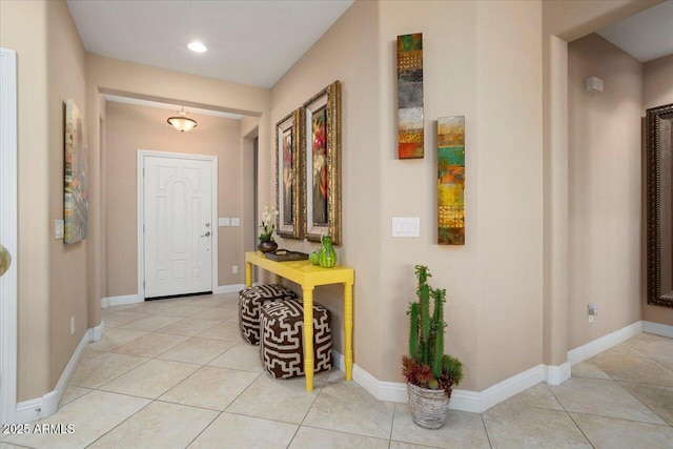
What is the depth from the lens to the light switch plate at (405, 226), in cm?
209.0
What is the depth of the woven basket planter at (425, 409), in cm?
178.4
